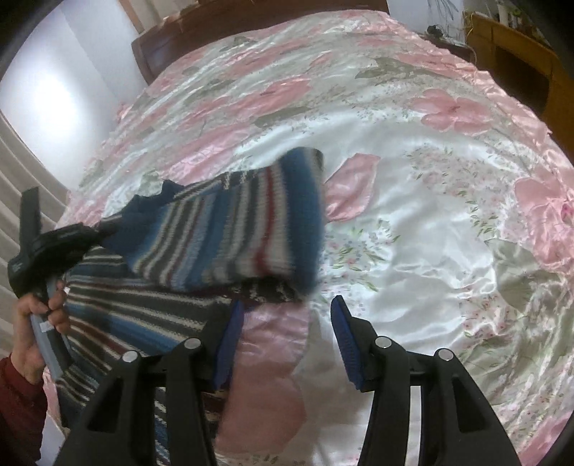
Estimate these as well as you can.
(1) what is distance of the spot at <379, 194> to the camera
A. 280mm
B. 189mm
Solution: B
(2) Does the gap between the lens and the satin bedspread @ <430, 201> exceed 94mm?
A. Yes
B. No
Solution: A
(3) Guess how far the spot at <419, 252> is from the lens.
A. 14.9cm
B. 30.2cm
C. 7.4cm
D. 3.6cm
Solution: A
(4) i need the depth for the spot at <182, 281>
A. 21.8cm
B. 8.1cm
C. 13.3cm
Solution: A
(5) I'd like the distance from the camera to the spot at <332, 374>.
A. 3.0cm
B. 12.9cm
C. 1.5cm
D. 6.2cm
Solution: B
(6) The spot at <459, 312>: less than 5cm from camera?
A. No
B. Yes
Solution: A
